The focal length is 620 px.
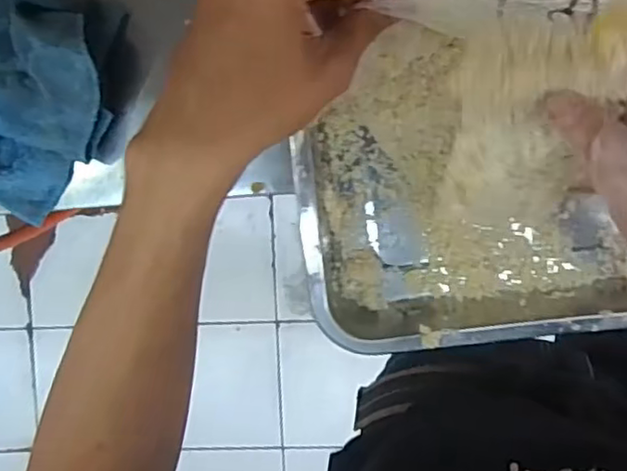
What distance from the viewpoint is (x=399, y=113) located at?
16.69 inches

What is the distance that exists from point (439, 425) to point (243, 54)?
308 millimetres

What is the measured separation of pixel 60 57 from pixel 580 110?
0.452 m

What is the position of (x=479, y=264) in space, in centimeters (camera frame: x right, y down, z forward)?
(12.1, 1.9, 44.3)

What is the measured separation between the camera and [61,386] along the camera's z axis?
34.9 centimetres

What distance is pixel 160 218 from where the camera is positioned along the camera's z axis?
29.8 cm

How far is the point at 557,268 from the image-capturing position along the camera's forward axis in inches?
17.36

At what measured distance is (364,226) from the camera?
45.0 cm

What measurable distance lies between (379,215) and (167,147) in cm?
20.3

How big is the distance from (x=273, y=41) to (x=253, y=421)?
54.11 inches

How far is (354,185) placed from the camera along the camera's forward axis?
17.61 inches

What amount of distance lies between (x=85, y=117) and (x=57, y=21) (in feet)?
0.296

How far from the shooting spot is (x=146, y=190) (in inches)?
11.61

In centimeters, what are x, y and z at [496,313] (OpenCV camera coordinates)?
(13.2, 5.4, 44.4)

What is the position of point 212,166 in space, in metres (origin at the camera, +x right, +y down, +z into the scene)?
(-0.046, -0.033, 0.289)

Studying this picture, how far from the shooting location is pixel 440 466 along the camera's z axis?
0.411 meters

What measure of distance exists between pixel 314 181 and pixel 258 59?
0.153 metres

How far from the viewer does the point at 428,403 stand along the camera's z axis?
476 millimetres
